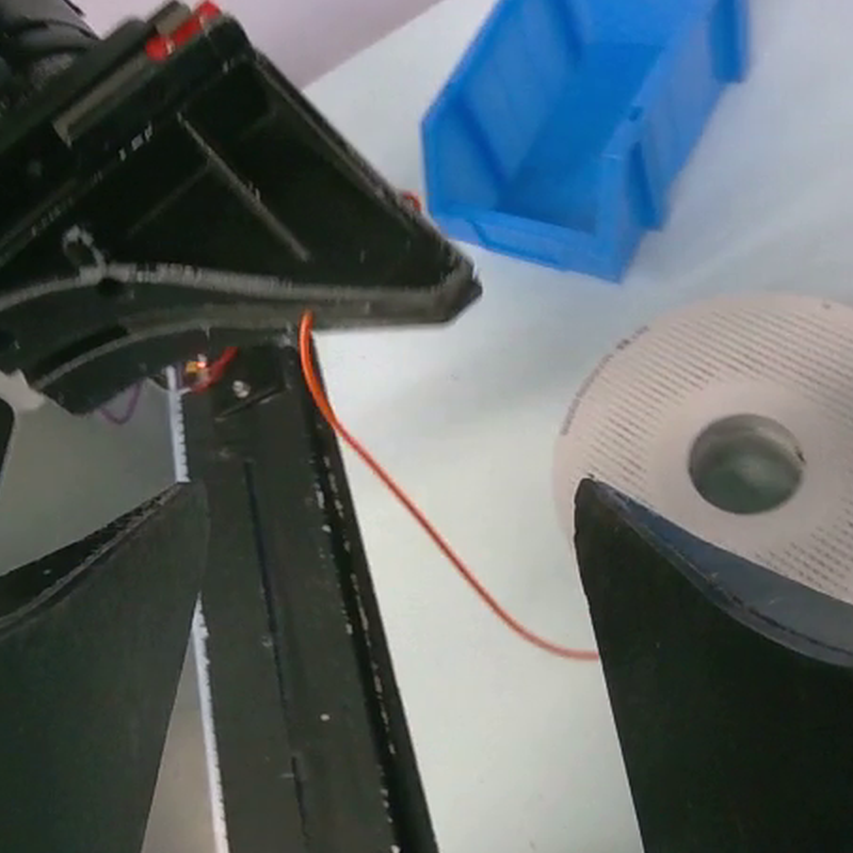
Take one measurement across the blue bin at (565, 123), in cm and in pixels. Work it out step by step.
Actual size ~ 17.1 cm
Opposite edges: (480, 32), (692, 147)
Apparent size = sqrt((692 - 480)**2 + (147 - 32)**2) = 241 px
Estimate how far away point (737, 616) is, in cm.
7.9
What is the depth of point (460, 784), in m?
0.435
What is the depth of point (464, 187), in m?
0.554
